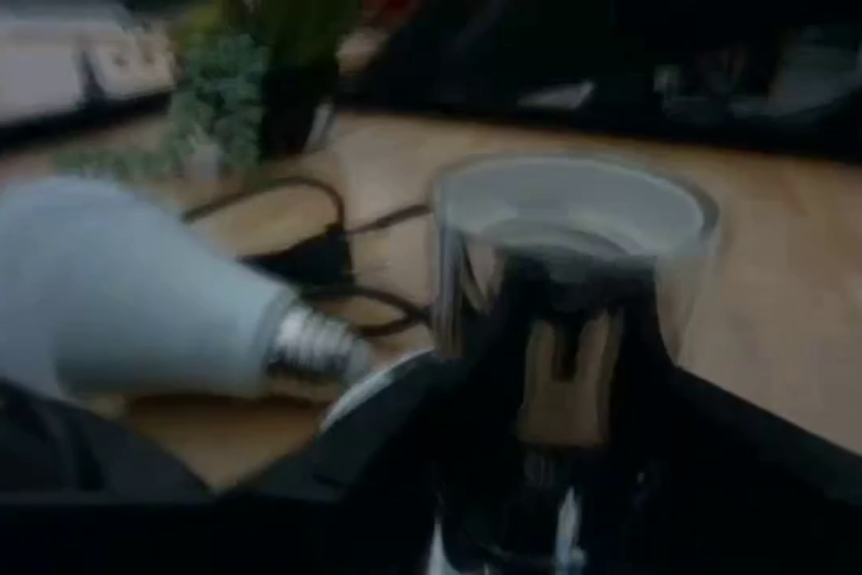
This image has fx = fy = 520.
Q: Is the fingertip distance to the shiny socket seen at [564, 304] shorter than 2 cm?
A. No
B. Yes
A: A.
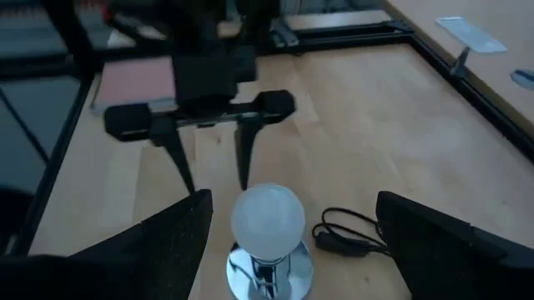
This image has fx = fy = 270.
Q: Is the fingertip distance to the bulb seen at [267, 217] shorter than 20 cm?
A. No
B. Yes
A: B.
